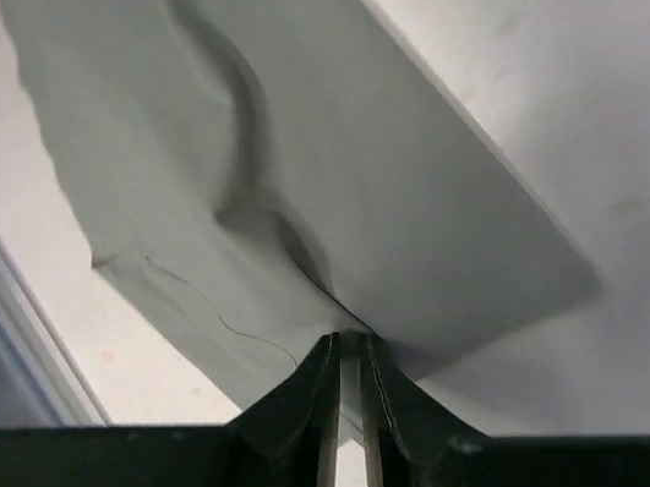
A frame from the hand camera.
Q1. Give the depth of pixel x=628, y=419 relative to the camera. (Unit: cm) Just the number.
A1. 11.5

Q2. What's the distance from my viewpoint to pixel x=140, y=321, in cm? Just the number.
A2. 23.6

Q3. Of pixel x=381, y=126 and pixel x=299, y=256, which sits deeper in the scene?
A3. pixel x=299, y=256

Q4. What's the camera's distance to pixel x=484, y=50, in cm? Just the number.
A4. 10.0

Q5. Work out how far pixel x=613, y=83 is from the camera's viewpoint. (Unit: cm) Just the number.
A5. 8.9

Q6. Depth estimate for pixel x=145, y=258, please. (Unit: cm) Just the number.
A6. 20.8

